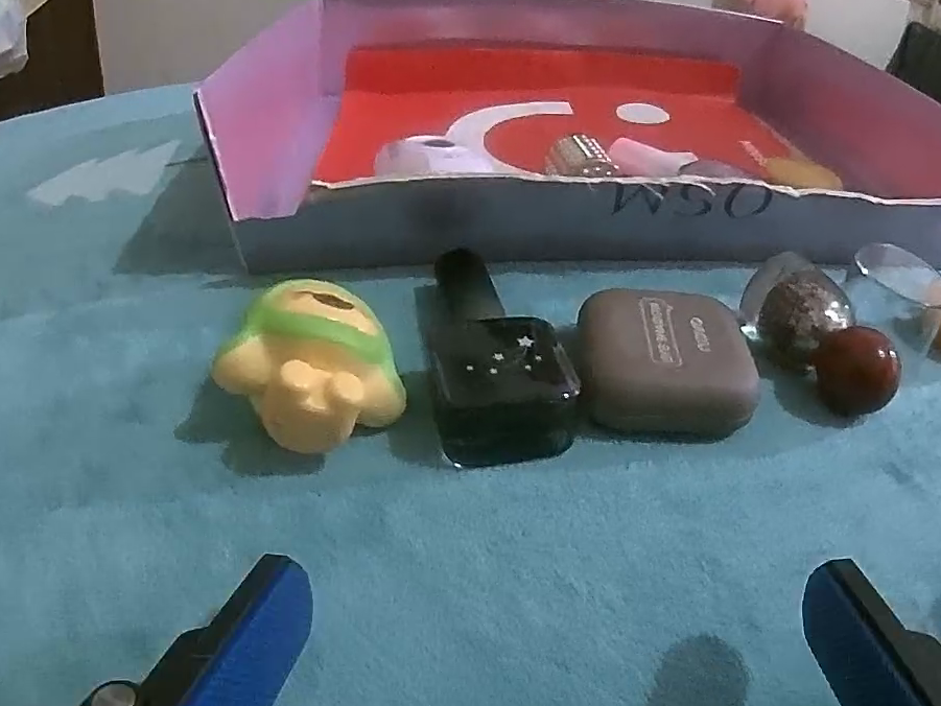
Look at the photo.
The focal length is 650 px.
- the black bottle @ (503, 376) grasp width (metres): 0.033
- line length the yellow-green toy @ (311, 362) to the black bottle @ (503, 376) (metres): 0.045
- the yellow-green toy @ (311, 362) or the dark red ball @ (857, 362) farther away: dark red ball
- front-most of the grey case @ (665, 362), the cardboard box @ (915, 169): grey case
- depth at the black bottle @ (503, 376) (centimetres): 15.3
